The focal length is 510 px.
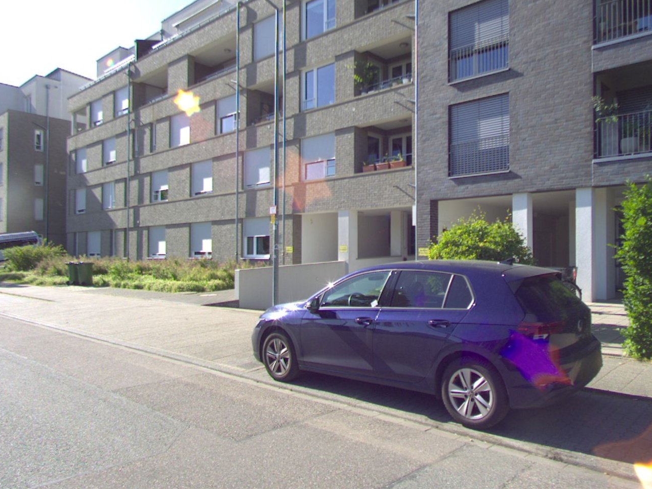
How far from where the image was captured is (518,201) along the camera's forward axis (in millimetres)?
17404

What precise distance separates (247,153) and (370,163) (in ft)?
24.0

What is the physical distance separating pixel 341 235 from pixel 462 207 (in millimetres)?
7188

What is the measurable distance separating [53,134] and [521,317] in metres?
48.8

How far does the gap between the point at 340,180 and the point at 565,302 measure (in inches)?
599

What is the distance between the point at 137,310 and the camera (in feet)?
48.1

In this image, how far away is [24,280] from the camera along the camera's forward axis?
95.8ft

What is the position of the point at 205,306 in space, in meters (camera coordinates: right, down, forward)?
(-3.53, 1.78, 15.12)

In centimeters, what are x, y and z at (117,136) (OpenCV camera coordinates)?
(-1322, -668, 3298)

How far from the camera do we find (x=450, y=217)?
17121 mm

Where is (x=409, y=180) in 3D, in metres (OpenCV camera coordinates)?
(2.87, -2.12, 17.14)

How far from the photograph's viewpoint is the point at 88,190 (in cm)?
3601

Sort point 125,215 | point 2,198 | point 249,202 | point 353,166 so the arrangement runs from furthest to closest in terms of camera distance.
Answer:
point 2,198
point 125,215
point 249,202
point 353,166

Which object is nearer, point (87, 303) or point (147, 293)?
point (87, 303)

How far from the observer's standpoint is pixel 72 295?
20505 millimetres

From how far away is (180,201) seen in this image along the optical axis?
27646mm

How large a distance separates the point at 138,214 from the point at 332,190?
16.0m

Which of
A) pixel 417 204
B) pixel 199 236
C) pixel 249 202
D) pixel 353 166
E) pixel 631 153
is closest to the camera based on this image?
pixel 631 153

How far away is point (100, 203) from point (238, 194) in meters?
15.4

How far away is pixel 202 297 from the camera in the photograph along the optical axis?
702 inches

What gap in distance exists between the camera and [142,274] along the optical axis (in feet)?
83.1

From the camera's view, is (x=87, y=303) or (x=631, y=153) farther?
(x=87, y=303)

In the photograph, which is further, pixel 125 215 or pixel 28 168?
pixel 28 168
